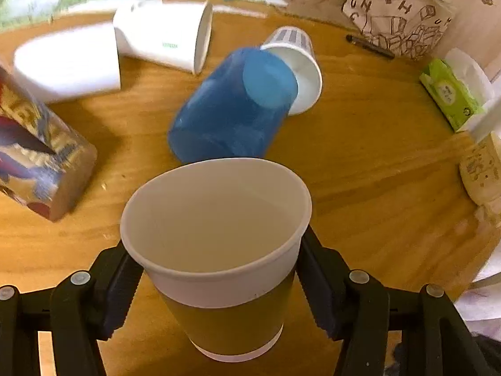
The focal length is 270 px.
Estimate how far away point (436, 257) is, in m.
0.211
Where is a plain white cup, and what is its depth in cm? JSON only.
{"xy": [71, 63], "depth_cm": 18.3}
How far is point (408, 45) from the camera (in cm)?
41.2
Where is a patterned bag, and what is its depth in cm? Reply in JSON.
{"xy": [398, 14], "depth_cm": 35.5}
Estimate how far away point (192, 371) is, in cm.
13.1
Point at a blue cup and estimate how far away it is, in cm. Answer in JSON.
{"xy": [235, 113], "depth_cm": 18.1}
